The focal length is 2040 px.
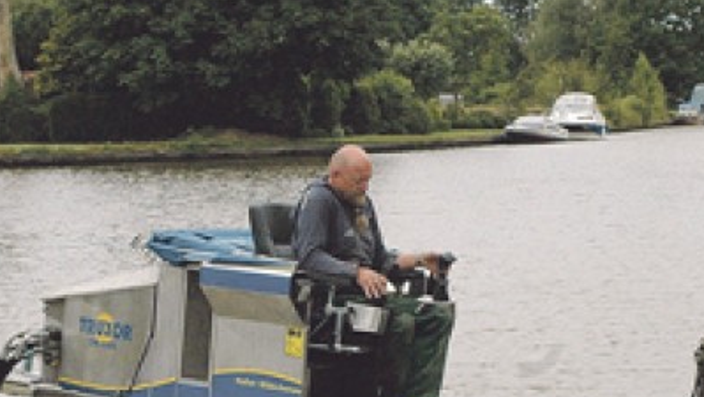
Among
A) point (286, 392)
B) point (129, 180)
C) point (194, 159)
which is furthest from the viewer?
point (194, 159)

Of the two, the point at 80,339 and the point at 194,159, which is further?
the point at 194,159

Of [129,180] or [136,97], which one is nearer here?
[129,180]

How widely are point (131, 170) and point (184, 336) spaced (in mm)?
52968

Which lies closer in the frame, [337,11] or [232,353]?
[232,353]

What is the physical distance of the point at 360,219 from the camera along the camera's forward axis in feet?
38.8

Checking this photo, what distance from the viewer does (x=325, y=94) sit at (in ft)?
262

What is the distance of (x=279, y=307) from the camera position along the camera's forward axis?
37.6 feet

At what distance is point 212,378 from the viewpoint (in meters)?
12.0

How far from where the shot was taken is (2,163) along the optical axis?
68.2 m

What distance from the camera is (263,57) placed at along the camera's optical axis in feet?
248

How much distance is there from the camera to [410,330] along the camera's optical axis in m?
11.5

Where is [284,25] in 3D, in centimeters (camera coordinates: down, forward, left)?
(-627, 7475, 243)

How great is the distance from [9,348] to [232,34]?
6273 cm

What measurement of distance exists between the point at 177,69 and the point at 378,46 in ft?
27.2

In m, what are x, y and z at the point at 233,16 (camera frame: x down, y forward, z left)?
(-6.72, 76.37, 4.38)

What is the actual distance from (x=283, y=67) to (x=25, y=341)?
6430 cm

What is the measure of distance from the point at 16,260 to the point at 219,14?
42615 millimetres

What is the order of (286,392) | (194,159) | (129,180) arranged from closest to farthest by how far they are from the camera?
1. (286,392)
2. (129,180)
3. (194,159)

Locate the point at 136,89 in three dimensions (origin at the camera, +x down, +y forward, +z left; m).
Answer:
(-4.00, 75.51, 7.90)

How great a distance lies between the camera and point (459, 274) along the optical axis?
2997 cm

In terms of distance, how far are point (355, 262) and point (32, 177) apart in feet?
168

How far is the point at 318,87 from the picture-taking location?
79.1 meters
